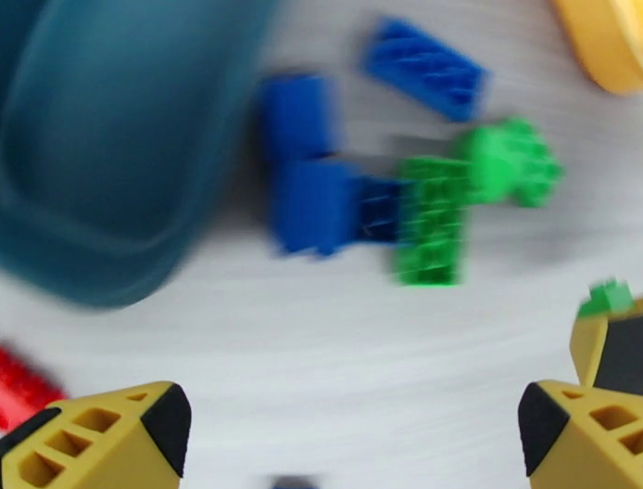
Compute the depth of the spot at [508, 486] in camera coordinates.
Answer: 24.4 cm.
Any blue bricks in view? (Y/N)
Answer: Y.
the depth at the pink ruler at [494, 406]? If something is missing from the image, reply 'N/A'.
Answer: N/A
